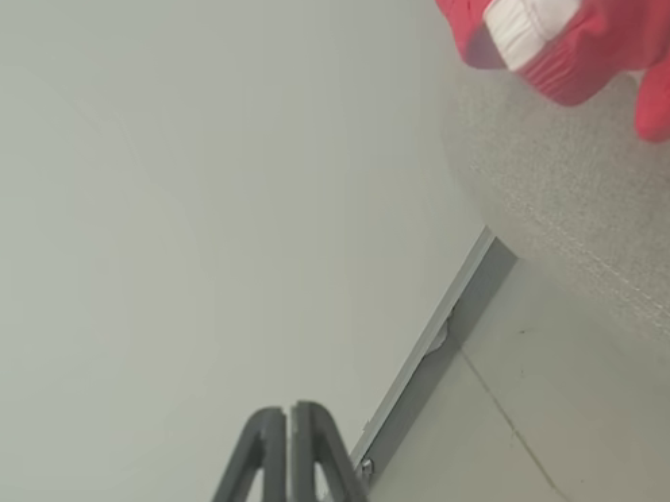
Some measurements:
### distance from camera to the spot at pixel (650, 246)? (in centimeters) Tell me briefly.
The spot at pixel (650, 246) sits 24.0 centimeters from the camera.

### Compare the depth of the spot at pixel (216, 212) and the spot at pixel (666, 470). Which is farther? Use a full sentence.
Of the two, the spot at pixel (216, 212) and the spot at pixel (666, 470), the farther is the spot at pixel (216, 212).

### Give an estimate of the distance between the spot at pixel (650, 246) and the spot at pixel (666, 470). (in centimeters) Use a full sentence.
In the real scene, the spot at pixel (650, 246) and the spot at pixel (666, 470) are separated by 43.7 centimeters, point to point.

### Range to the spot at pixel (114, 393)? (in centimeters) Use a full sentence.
Seen from the camera, the spot at pixel (114, 393) lies at a depth of 78.4 centimeters.

